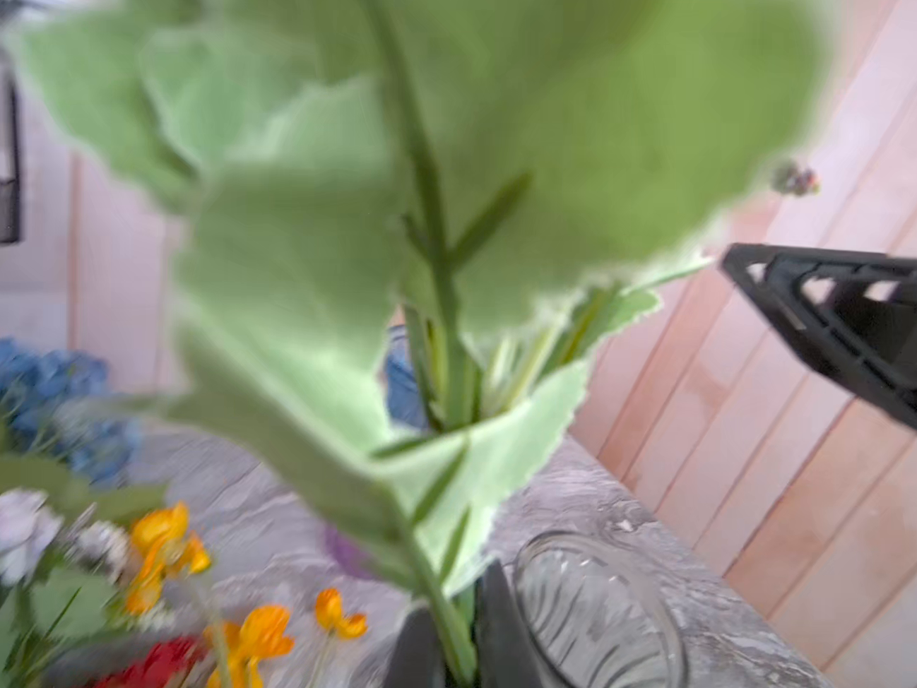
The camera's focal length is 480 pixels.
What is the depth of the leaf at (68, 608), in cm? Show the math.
True size ≈ 4.4 cm
Endpoints: (61, 641), (77, 570)
Apparent size = √((77 − 61)² + (641 − 570)²) = 73 px
Depth = focal length × true size / apparent size = 480 × 4.4 / 73 = 28.9 cm
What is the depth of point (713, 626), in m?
0.56
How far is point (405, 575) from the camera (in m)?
0.08
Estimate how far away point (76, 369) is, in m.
0.43
